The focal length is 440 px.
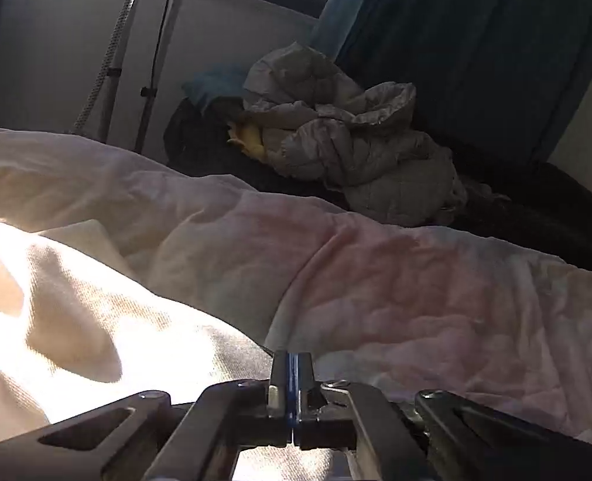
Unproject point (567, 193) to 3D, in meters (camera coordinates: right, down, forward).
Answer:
(1.125, -0.207, 1.565)

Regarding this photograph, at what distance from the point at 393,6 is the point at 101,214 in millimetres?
1388

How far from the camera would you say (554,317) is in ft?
2.069

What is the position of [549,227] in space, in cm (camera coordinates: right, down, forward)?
(73.7, -4.6, 112.7)

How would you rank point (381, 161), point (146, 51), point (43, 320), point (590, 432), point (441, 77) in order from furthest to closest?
point (441, 77) → point (146, 51) → point (381, 161) → point (590, 432) → point (43, 320)

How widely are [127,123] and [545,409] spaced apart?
1429 mm

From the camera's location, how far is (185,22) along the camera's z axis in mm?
1368

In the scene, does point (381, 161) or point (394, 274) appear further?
point (381, 161)

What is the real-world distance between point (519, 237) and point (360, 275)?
83.9 cm

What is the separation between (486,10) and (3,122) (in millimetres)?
1914

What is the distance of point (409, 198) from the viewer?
118.5 cm

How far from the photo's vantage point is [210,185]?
0.503 m

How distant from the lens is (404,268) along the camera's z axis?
0.556m

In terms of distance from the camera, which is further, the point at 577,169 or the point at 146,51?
the point at 577,169

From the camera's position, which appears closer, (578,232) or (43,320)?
(43,320)

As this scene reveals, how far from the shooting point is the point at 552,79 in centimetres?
161.7

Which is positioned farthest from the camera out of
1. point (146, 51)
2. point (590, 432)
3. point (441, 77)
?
point (441, 77)

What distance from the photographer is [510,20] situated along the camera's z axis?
145.3 cm

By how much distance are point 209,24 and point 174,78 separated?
9.04 inches

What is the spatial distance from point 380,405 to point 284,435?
0.022 metres

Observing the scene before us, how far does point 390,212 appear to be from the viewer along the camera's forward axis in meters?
1.172

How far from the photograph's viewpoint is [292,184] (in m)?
1.122

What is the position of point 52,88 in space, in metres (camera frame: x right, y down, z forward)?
(-0.901, -0.573, 1.384)
